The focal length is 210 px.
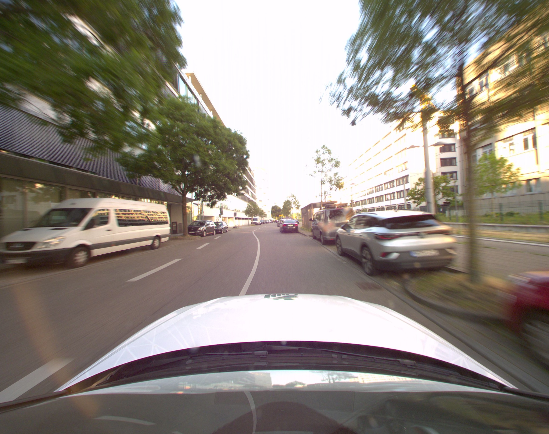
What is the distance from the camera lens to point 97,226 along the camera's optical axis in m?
7.58

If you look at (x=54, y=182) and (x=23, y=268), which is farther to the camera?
(x=54, y=182)

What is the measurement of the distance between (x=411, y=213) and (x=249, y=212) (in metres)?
52.6

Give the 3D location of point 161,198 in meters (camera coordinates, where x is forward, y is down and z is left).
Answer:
(19.55, -1.66, 11.11)

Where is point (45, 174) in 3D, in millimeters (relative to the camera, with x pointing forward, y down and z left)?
(9773, -1913, 11072)

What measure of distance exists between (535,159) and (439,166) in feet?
87.0

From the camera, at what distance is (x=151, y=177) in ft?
52.2

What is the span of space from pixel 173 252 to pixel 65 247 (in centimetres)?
377

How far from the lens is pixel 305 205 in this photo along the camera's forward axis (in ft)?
79.7

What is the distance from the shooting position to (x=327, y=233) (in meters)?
10.6

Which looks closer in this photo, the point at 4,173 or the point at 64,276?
the point at 64,276

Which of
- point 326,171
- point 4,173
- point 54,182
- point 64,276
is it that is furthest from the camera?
point 326,171

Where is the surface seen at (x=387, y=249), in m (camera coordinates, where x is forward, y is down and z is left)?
(4.57, 0.74, -2.42)

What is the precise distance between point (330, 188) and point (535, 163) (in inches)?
918

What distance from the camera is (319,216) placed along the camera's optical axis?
38.3 feet

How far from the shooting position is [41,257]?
630 cm

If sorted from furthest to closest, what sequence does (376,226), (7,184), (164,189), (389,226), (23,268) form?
1. (164,189)
2. (7,184)
3. (23,268)
4. (376,226)
5. (389,226)

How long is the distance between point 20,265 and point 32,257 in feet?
4.29

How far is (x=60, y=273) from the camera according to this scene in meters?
6.34

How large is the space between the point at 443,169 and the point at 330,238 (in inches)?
1999

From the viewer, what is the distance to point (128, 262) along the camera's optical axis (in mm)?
7766

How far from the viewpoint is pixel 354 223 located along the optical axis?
21.2 ft

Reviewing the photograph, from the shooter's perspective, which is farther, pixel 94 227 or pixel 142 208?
pixel 142 208
